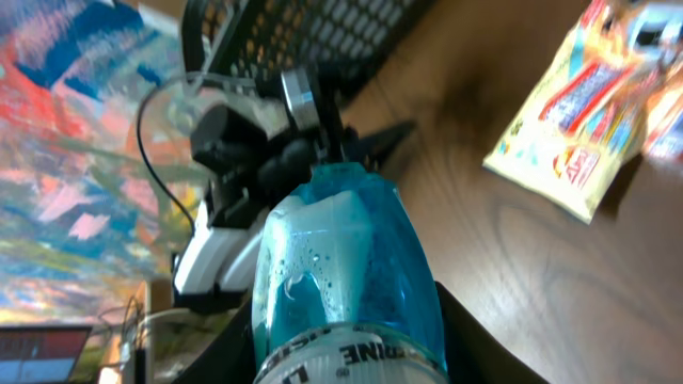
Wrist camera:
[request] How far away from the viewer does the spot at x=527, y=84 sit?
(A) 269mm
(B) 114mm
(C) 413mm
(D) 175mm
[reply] C
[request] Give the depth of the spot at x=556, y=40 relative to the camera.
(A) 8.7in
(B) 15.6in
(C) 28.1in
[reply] B
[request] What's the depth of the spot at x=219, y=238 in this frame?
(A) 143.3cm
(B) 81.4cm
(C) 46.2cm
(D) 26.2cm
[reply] C
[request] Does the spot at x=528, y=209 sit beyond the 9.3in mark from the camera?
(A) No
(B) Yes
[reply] B
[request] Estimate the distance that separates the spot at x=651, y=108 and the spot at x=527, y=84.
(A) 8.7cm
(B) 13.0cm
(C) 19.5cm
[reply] B
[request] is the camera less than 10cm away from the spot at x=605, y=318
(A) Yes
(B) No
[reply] B
